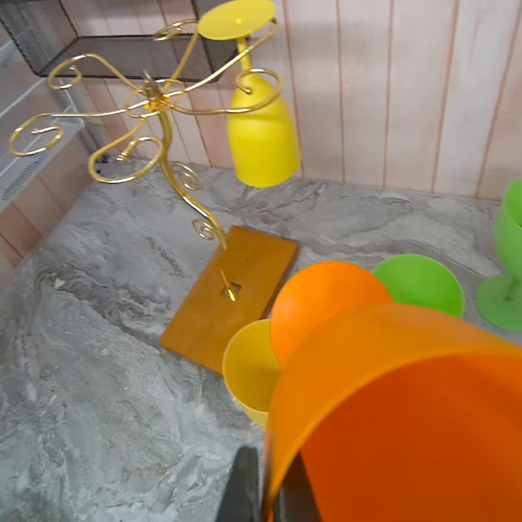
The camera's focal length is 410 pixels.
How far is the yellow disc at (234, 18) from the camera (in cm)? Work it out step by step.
Physical size ≈ 7.5 cm
Edge pixels: (197, 27), (275, 10)
Size in pixels = √((275 − 197)² + (27 − 10)²) = 80 px
Depth = focal length × physical size ÷ size in pixels = 410 × 7.5 ÷ 80 = 38.4 cm
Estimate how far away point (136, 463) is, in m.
0.50
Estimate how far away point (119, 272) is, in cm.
69.8
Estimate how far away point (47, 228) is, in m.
0.85
